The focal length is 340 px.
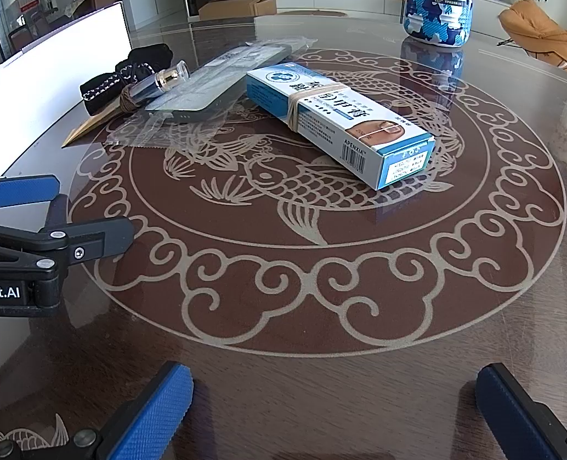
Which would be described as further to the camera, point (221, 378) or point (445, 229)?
point (445, 229)

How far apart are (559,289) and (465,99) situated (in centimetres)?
18.7

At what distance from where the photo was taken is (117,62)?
15.01 inches

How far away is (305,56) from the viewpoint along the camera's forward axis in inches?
12.66

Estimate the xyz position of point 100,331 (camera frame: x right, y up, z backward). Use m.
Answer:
(-0.084, -0.042, -0.131)

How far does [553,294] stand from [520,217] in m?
0.049

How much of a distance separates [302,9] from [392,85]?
293.4cm

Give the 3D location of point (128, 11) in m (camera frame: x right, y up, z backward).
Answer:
(-2.096, 2.848, -3.345)

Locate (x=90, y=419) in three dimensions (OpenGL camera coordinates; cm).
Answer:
(-8.1, -7.2, -10.3)

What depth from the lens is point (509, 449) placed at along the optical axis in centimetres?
6.2

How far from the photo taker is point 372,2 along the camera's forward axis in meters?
2.210

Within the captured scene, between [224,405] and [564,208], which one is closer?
[224,405]

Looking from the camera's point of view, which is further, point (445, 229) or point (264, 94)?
point (264, 94)

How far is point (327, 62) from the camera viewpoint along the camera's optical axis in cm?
30.6

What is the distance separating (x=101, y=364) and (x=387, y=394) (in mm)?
116

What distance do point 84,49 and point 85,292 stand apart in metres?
0.348

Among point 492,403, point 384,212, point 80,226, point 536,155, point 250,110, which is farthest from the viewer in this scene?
point 250,110

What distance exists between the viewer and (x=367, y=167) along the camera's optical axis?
161mm

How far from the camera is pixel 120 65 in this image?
273 millimetres

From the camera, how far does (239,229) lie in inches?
6.30

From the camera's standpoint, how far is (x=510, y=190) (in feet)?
0.526

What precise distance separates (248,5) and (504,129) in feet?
9.423

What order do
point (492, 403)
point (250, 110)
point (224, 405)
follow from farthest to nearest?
point (250, 110)
point (224, 405)
point (492, 403)
